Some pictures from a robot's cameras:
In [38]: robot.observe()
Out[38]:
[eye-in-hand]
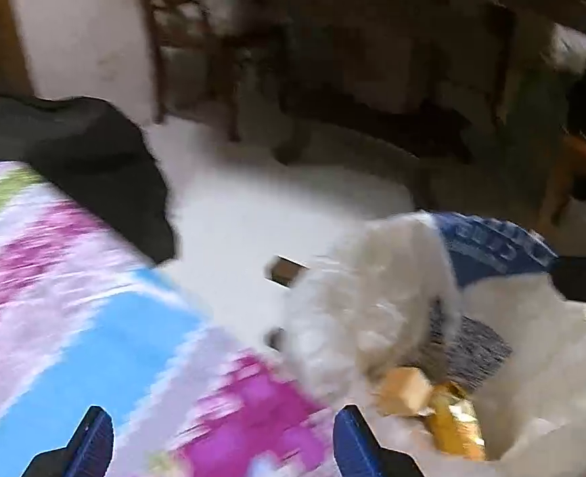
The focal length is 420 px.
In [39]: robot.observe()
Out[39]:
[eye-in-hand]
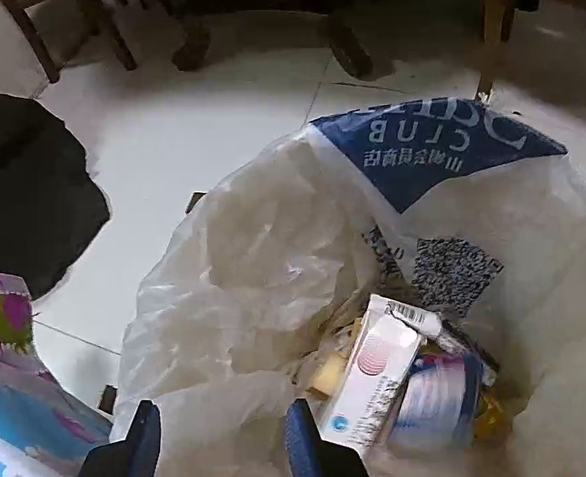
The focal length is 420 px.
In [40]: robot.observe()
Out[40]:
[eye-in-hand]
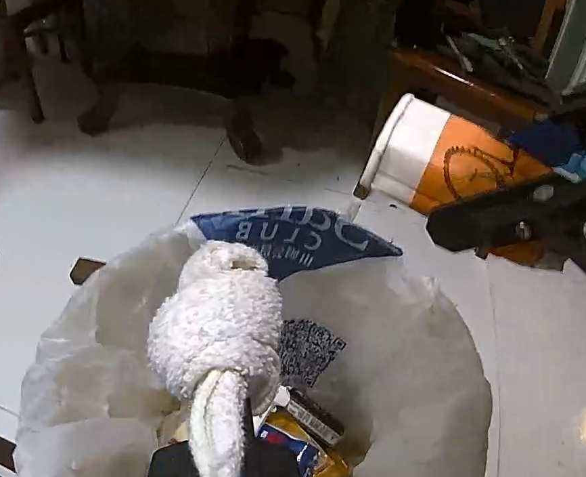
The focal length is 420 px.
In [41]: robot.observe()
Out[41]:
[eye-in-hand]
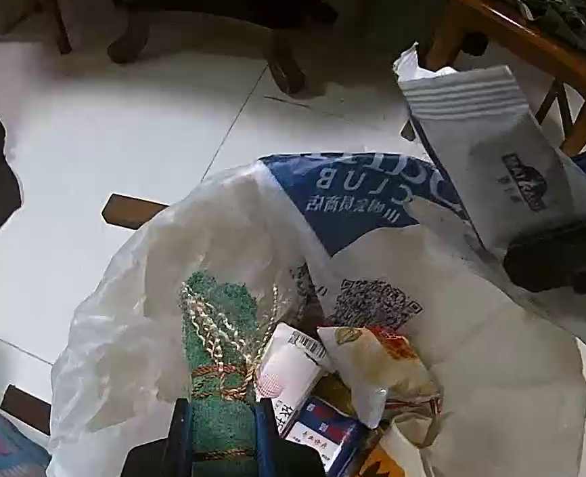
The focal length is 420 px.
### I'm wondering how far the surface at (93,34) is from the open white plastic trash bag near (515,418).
I'd say 1.459 metres.

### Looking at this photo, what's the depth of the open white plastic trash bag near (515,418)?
Around 0.187 metres.

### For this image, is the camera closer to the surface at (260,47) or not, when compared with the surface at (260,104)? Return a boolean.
False

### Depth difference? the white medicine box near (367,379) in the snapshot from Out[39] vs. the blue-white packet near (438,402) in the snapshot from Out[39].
My estimate is 0.040 metres.

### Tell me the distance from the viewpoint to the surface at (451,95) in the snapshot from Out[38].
Its depth is about 1.574 metres.

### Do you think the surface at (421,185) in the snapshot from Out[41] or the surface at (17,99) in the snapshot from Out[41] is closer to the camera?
Closer: the surface at (421,185) in the snapshot from Out[41]

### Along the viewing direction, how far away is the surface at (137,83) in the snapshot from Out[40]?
I'd estimate 1.010 metres.

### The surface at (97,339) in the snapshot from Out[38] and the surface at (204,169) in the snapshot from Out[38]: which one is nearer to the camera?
The surface at (97,339) in the snapshot from Out[38], I think.

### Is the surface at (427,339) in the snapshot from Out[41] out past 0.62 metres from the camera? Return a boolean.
False

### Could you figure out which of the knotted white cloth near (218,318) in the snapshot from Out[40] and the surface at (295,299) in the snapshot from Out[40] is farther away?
My answer is the surface at (295,299) in the snapshot from Out[40].

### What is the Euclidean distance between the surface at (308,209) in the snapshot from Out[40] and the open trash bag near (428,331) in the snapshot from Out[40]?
Approximately 0.103 metres.

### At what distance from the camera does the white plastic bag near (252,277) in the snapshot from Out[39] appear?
Maybe 0.219 metres.

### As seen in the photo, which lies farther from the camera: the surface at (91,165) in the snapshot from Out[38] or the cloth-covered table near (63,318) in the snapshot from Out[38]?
the surface at (91,165) in the snapshot from Out[38]

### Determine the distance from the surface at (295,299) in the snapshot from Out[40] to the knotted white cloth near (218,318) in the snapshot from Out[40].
About 0.200 metres.

